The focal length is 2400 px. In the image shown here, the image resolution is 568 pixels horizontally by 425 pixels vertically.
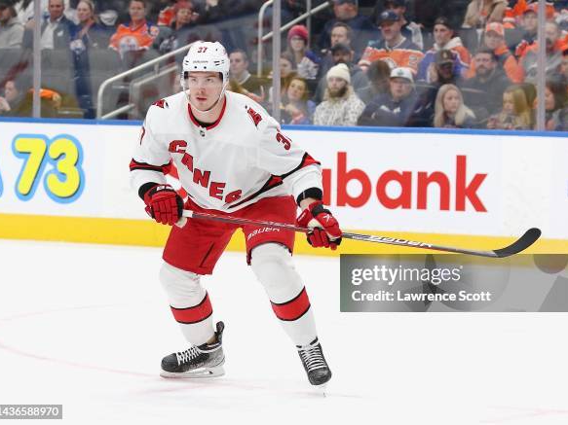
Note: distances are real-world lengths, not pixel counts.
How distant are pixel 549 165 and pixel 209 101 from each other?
5560 millimetres

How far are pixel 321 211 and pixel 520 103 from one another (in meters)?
5.76

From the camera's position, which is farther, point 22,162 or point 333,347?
point 22,162

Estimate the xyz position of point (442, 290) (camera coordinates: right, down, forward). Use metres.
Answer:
(0.64, 0.31, 9.66)

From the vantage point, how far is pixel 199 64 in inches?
296

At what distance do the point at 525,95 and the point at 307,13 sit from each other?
144 centimetres

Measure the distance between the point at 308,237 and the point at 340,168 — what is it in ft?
19.8

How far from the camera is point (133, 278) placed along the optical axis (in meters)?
12.3

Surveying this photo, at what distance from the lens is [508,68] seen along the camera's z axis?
43.0 ft

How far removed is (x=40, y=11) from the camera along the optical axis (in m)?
14.9

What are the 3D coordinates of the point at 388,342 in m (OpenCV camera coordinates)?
(0.41, 0.51, 9.39)

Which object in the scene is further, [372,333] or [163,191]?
[372,333]

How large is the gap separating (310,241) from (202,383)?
0.82m

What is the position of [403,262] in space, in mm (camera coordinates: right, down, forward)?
(458, 190, 9178)

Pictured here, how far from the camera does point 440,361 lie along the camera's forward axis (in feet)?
28.7

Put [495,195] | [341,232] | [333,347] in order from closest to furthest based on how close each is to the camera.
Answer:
[341,232]
[333,347]
[495,195]

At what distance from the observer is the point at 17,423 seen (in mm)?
6752

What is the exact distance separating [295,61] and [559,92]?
1739mm

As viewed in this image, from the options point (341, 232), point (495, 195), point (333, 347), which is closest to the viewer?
point (341, 232)

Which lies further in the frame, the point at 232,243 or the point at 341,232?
the point at 232,243

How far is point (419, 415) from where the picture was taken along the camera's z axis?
23.3 feet

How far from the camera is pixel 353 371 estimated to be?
8347mm

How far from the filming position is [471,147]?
13.2 m
